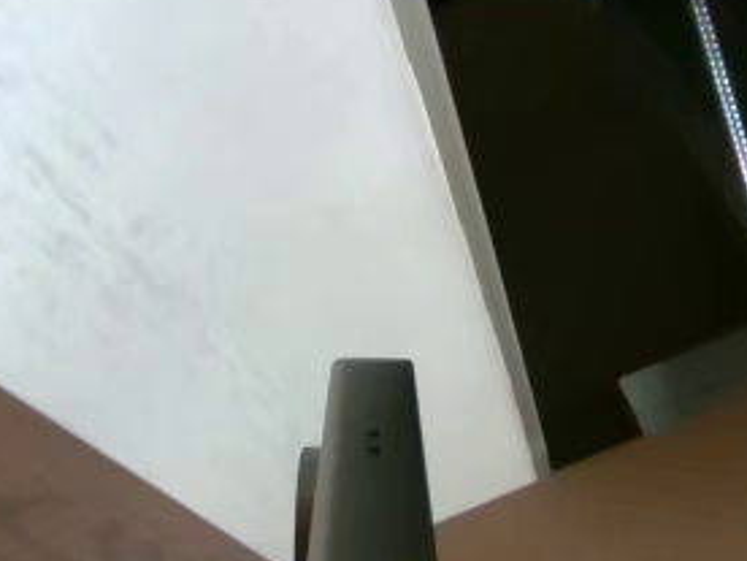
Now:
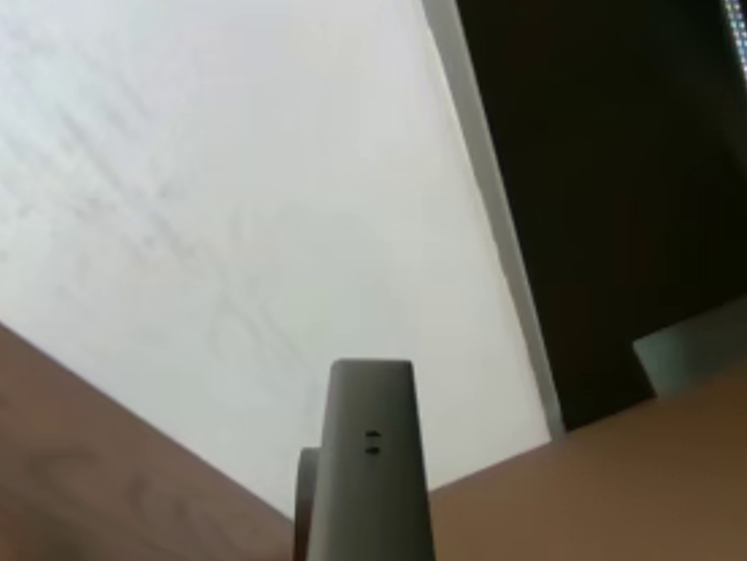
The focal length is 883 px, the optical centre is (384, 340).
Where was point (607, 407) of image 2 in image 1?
[593, 446]
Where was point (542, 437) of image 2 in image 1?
[528, 476]
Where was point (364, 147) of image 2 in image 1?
[342, 183]
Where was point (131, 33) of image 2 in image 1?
[100, 67]
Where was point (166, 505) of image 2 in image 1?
[140, 551]
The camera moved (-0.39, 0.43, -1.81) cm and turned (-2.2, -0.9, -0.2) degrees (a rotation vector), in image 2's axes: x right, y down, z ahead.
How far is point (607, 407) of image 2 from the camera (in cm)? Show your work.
In image 1: (593, 446)
Lens distortion: small
Corrected for the turn = (593, 446) rotated by (2.2, 0.9, 0.2) degrees = (607, 413)
Parallax in y = 413 - 407 = 6 px, too small to triangulate
Depth by eye ≈ 115.3 cm
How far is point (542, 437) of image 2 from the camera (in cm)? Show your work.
In image 1: (528, 476)
Lens distortion: small
Corrected for the turn = (528, 476) rotated by (2.2, 0.9, 0.2) degrees = (541, 442)
Parallax in y = 442 - 437 = 5 px, too small to triangulate
Depth by eye ≈ 116.2 cm
